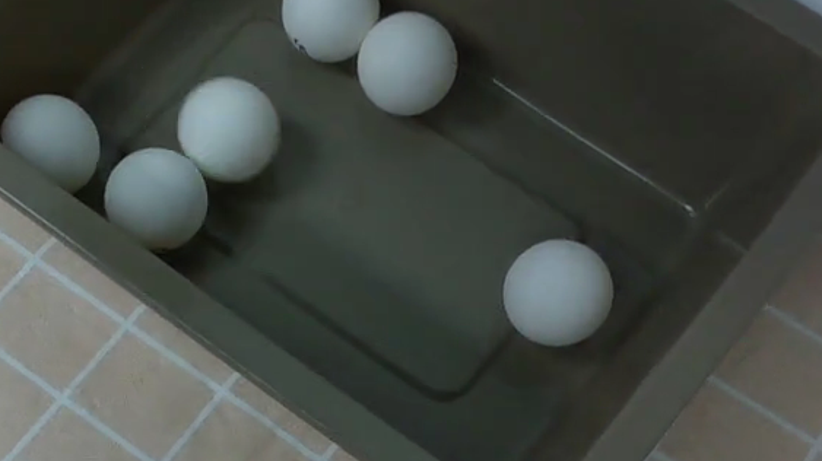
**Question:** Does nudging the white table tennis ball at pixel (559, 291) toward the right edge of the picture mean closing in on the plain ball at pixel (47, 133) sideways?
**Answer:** No.

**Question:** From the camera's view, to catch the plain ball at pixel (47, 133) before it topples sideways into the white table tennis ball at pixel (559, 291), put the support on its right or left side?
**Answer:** Right.

